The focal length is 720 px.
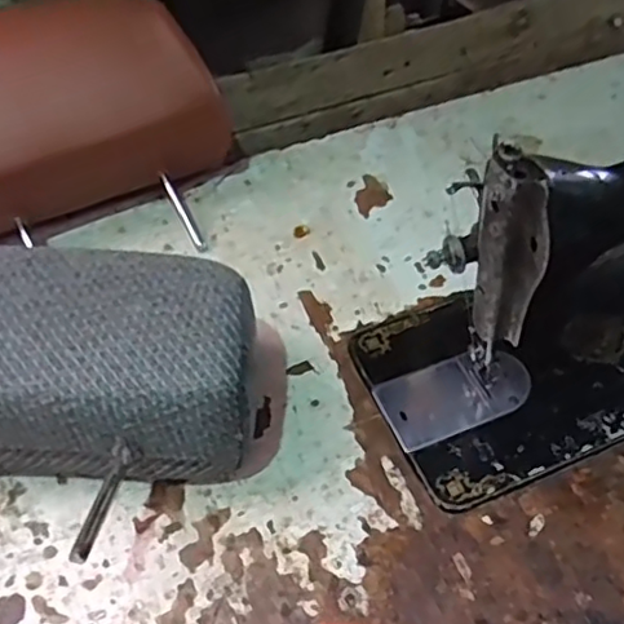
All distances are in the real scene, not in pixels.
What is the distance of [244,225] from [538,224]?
0.329 metres

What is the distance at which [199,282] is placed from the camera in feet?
1.583

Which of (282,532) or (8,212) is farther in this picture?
(8,212)

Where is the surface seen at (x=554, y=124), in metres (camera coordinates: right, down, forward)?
(0.250, -0.189, 0.743)

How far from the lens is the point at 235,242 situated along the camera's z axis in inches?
26.43

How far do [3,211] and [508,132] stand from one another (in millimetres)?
464

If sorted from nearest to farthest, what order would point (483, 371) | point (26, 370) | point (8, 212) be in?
point (26, 370) → point (483, 371) → point (8, 212)

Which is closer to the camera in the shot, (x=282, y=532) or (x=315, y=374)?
(x=282, y=532)

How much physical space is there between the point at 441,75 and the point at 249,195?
324mm

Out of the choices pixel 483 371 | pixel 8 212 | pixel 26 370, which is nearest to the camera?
pixel 26 370

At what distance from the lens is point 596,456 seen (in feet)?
1.610

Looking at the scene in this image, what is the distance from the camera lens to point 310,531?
0.473 metres

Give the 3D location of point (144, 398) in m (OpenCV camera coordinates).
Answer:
(-0.094, 0.053, 0.442)

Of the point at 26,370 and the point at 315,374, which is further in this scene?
the point at 315,374

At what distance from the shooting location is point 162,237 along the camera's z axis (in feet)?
2.239

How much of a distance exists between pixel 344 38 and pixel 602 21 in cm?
33.5

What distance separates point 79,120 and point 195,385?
30.8 centimetres

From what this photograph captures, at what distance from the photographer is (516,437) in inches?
19.98

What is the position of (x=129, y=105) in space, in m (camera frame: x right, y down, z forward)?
(-0.139, -0.161, 0.656)

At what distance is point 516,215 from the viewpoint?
0.416m

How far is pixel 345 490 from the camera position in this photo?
49.2cm

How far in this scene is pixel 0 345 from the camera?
46.7 cm

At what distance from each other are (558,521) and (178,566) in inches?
9.87
